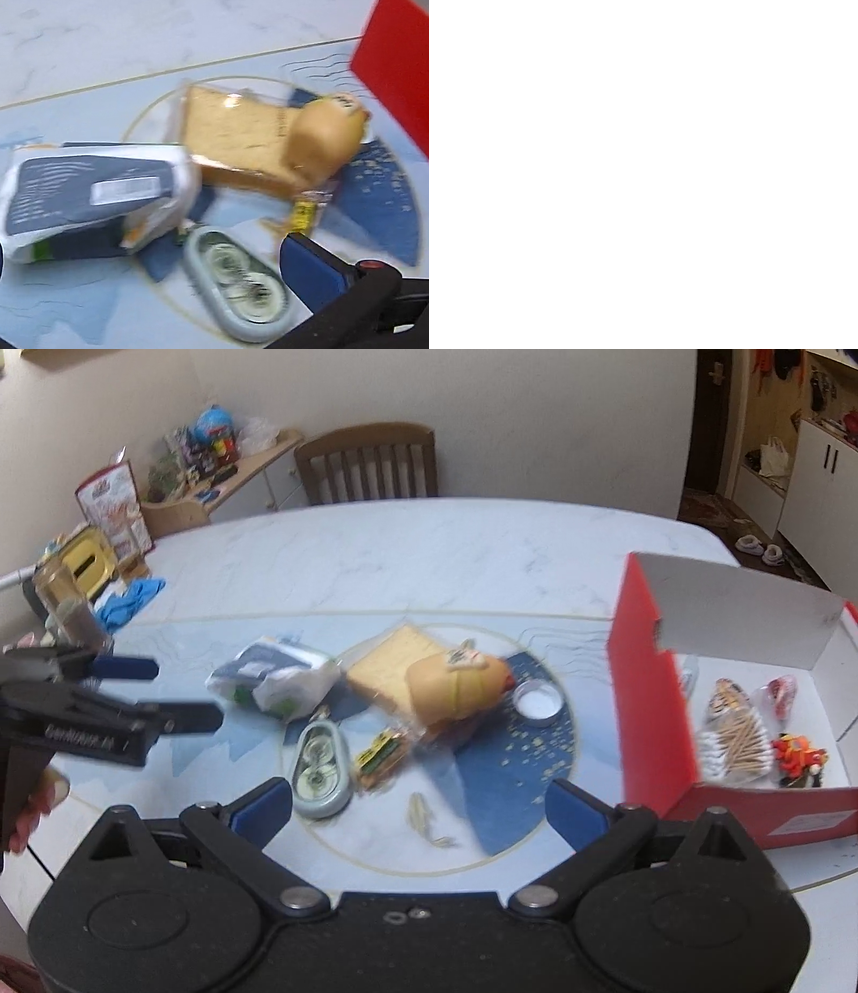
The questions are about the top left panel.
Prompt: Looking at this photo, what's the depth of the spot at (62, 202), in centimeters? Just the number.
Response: 21.1

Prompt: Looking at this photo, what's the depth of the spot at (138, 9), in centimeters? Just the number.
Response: 43.6

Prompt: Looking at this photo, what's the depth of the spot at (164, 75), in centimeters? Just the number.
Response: 37.7

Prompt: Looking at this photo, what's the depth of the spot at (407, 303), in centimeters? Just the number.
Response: 9.1

